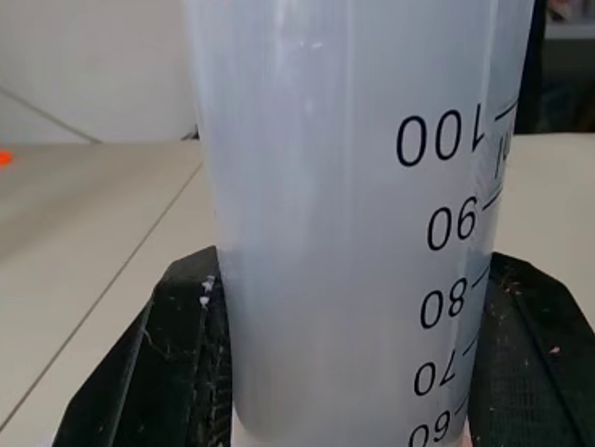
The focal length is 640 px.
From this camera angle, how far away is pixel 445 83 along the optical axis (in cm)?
6.3

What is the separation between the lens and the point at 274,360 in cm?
8.0

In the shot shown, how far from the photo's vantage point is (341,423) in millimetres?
80

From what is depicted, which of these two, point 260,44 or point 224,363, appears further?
point 224,363

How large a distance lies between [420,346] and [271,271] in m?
0.020

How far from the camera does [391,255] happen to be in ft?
0.228

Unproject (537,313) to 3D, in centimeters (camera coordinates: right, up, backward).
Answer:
(2.7, -1.0, -7.4)

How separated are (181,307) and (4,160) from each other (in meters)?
0.646

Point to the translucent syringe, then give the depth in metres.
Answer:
[357, 194], 0.066 metres

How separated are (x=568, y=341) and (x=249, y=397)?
0.135ft

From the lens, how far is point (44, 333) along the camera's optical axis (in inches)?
14.03

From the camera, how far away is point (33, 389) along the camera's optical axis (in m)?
0.311

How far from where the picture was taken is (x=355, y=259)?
0.227 ft

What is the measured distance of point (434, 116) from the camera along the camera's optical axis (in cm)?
6.4

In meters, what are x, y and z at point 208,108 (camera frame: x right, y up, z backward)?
(-0.010, 0.013, -0.070)
